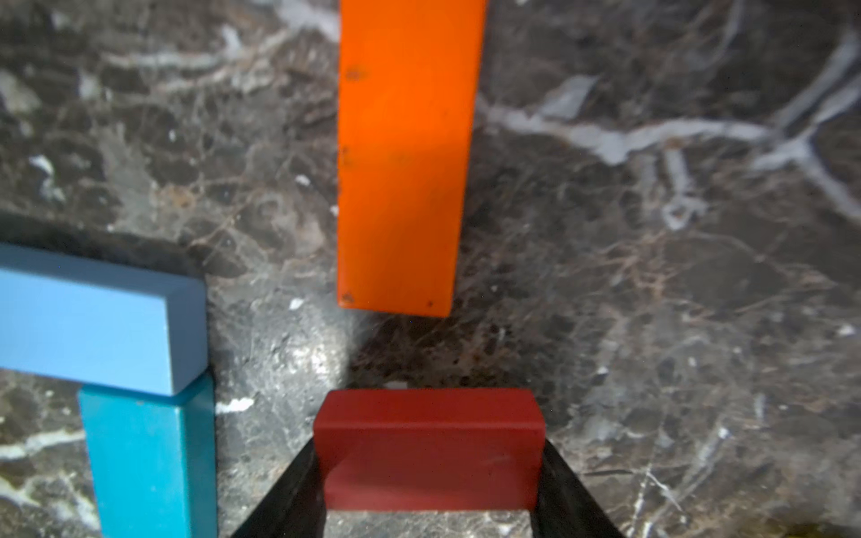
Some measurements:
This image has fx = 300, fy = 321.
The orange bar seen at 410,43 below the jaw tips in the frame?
no
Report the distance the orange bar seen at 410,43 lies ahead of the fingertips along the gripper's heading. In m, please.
0.014
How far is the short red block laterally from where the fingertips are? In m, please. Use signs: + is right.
+0.004
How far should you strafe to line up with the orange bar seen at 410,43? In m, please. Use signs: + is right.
-0.004
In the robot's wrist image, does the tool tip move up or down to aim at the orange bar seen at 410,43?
up
